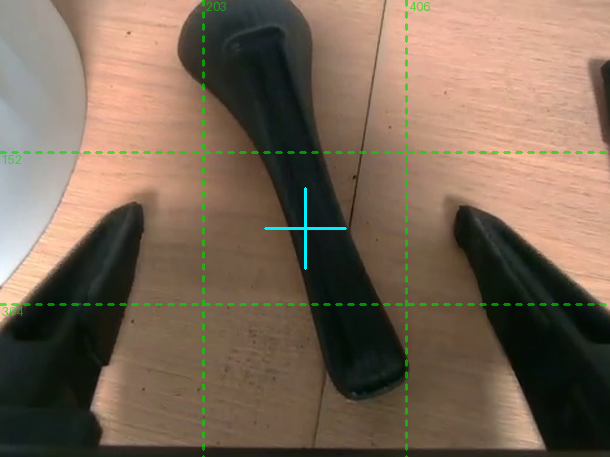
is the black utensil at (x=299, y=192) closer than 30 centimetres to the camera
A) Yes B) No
A
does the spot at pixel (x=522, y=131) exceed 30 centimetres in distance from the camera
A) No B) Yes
A
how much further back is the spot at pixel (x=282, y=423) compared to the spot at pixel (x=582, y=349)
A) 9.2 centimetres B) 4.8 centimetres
B
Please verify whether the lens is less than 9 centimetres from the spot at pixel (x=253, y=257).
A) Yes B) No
B
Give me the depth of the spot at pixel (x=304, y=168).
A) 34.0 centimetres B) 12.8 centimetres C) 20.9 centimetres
B
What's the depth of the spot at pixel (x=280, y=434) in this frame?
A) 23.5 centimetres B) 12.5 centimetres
B
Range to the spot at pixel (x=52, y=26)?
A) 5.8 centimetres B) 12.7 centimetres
B
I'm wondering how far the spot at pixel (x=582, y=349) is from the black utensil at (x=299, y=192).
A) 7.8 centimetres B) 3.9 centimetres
A
